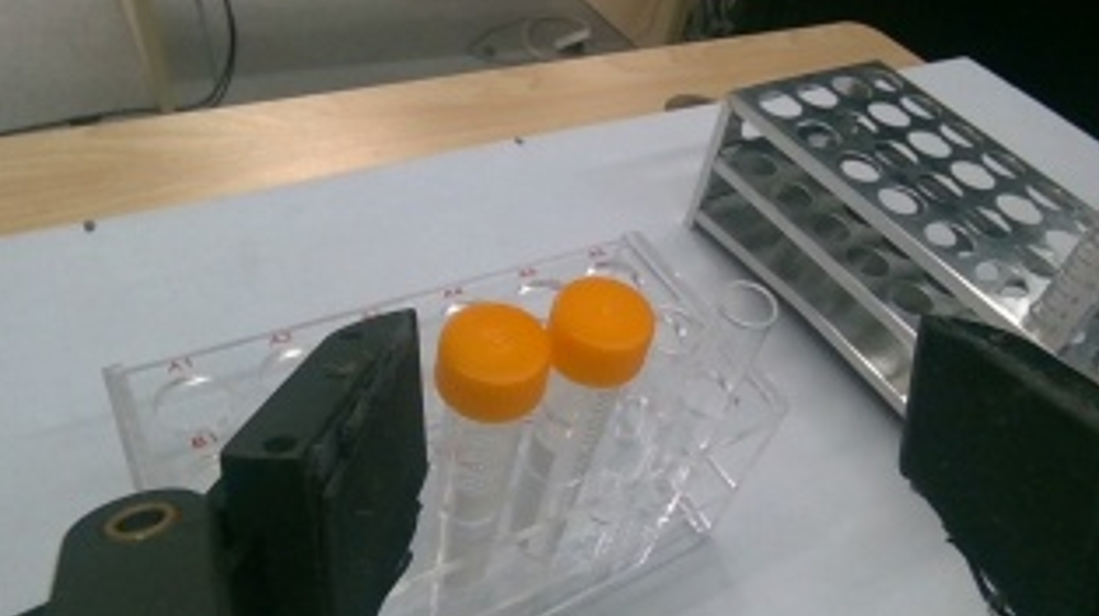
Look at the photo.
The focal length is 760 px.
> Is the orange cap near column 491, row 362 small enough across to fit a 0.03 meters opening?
yes
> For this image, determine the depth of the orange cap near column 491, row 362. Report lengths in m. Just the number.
0.136
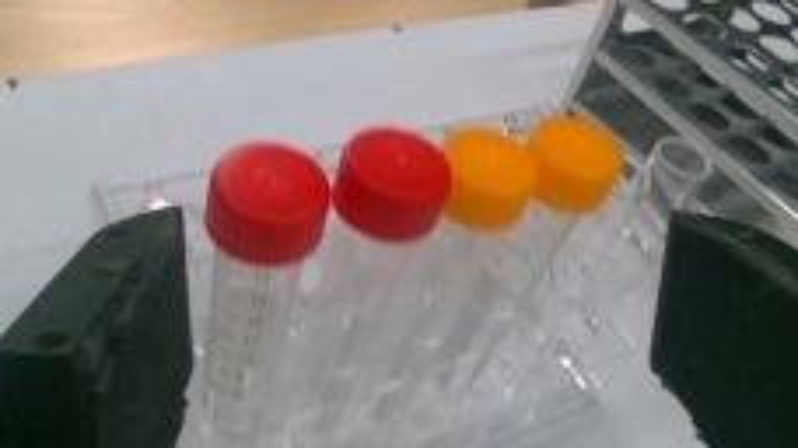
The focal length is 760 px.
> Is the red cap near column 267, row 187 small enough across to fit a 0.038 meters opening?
yes
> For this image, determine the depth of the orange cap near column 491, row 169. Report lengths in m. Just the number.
0.151
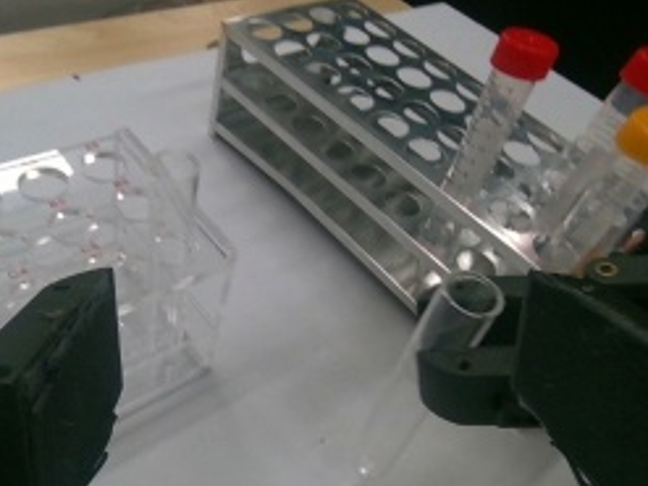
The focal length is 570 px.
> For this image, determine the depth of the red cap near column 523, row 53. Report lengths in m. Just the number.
0.199
